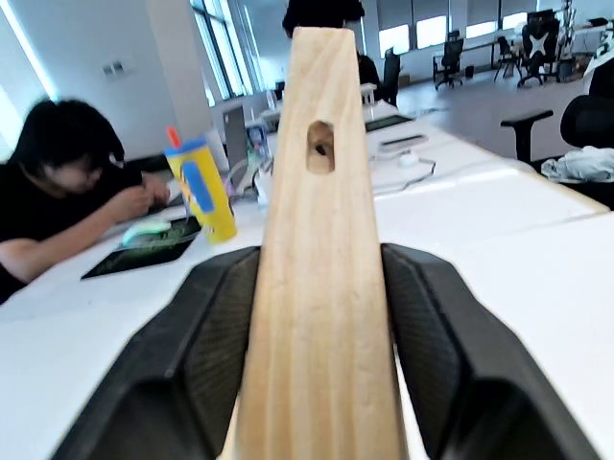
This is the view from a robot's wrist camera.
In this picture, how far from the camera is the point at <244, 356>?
8 cm

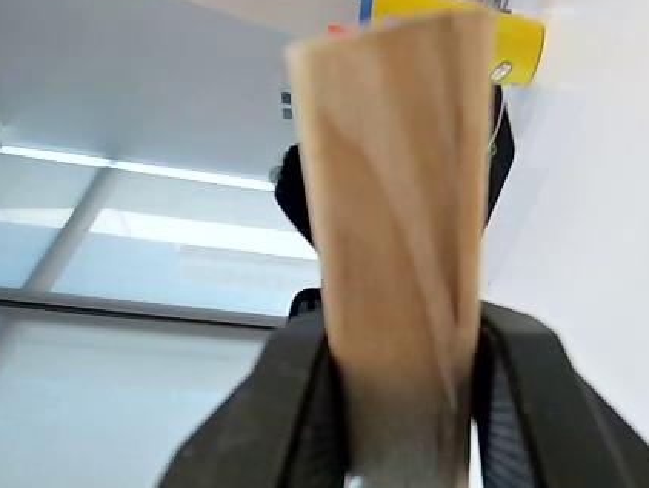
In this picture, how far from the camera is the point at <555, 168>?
43 cm

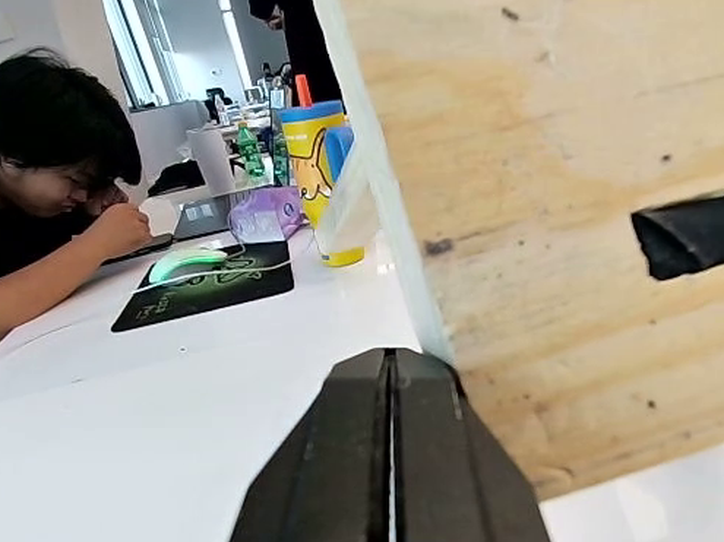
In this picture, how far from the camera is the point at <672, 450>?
9 cm

